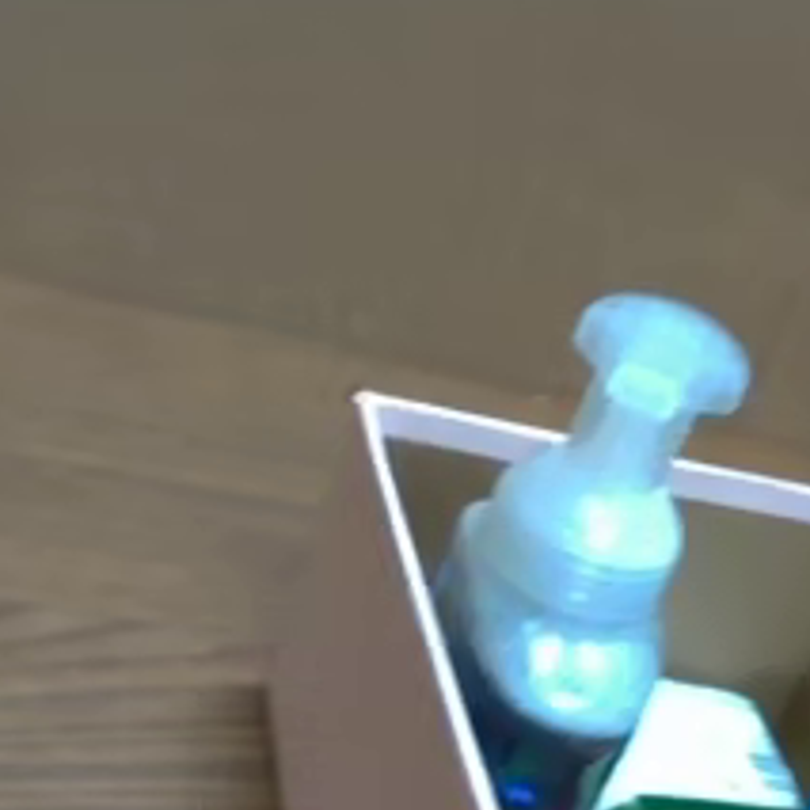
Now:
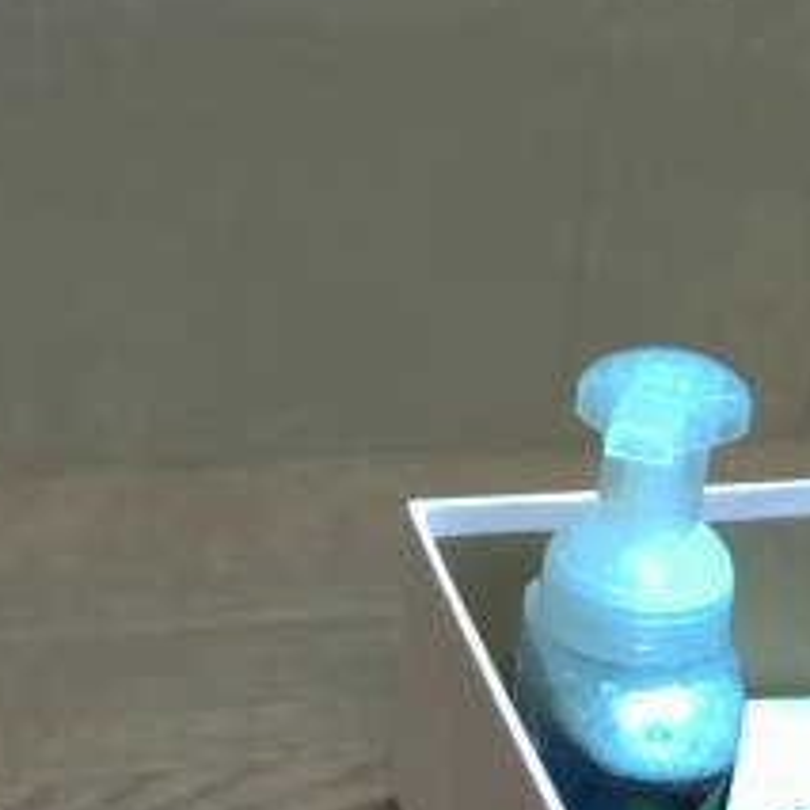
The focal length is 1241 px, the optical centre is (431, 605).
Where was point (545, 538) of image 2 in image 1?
[499, 465]
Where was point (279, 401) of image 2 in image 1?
[223, 256]
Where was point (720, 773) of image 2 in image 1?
[618, 738]
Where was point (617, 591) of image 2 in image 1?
[567, 534]
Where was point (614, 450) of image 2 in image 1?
[615, 391]
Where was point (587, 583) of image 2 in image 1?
[538, 519]
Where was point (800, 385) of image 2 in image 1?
hidden
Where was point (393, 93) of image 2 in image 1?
out of view
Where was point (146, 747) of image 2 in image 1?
[17, 574]
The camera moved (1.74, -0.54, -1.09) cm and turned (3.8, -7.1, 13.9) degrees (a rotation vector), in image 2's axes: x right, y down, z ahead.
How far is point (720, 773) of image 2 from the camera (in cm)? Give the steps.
Same point in image 1: (618, 738)
Lens distortion: small
Without the rotation = (618, 738) rotated by (-3.8, 7.1, -13.9) degrees = (818, 756)
Disparity in x = 818 - 720 = 98 px
Pixels from centre = 818 - 431 = 387 px
Depth = (focal length * move right - pixels from centre * move ahead) / disparity = (1241 * 1.74 - 387 * (-1.09)) / 98 = (2159.34 - (-421.83)) / 98 = 2581.17 / 98 = 26.3 cm
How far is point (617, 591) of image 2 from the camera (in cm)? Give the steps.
Same point in image 1: (567, 534)
Lens distortion: small
Without the rotation = (567, 534) rotated by (-3.8, 7.1, -13.9) degrees = (712, 565)
Disparity in x = 712 - 617 = 95 px
Pixels from centre = 712 - 431 = 281 px
Depth = (focal length * move right - pixels from centre * move ahead) / disparity = (1241 * 1.74 - 281 * (-1.09)) / 95 = (2159.34 - (-306.29)) / 95 = 2465.63 / 95 = 26.0 cm
